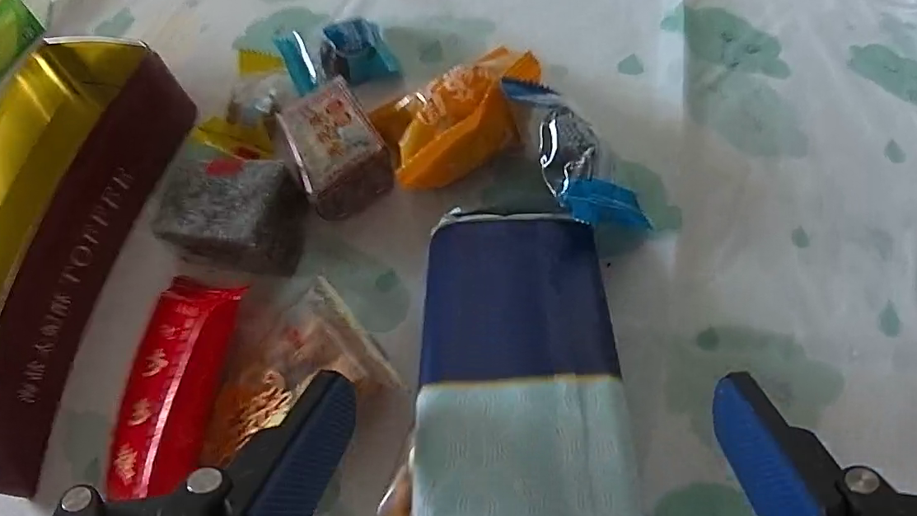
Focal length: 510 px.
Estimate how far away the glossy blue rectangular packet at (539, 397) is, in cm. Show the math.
Actual span ≈ 5.2 cm
Edge pixels: (417, 394), (625, 400)
Apparent span = sqrt((625 - 417)^2 + (400 - 394)^2) = 208 px
Distance = focal length * actual span / apparent span = 510 * 5.2 / 208 = 12.8 cm
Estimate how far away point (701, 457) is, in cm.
14.1
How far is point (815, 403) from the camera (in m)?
0.146
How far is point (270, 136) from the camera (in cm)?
19.3
